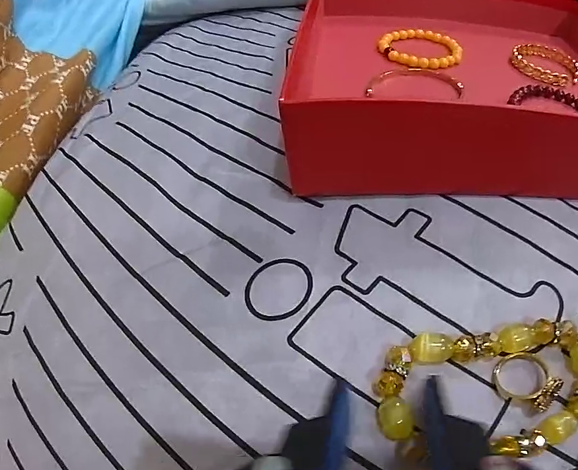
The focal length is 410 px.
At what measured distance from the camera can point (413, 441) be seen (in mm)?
108

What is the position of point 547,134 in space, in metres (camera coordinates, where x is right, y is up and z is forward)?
(0.099, 0.043, 0.134)

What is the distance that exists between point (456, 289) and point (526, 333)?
3.1cm

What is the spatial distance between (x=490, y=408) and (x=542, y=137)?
10.7 cm

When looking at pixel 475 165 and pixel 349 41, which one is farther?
pixel 349 41

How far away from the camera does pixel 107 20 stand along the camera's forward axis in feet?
1.06

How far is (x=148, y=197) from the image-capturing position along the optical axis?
194mm

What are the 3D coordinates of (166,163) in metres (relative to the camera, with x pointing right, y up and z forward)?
(-0.067, 0.039, 0.210)

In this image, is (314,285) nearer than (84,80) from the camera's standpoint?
Yes

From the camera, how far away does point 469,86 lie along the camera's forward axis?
23.1 centimetres

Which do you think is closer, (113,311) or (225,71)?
(113,311)

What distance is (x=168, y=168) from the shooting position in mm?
206

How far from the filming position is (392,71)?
243 mm

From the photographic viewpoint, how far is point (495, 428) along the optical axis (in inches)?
4.17

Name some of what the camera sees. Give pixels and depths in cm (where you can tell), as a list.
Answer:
- gold ring (516,379)
- gold chain bracelet (542,59)
- dark red bracelet (551,93)
- yellow bead bracelet (430,347)
- orange bead bracelet (421,49)
- red tray (483,158): 15.0 cm

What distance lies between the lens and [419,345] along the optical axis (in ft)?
0.41

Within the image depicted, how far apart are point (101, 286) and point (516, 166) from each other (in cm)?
18.4

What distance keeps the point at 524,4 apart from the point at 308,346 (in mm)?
350
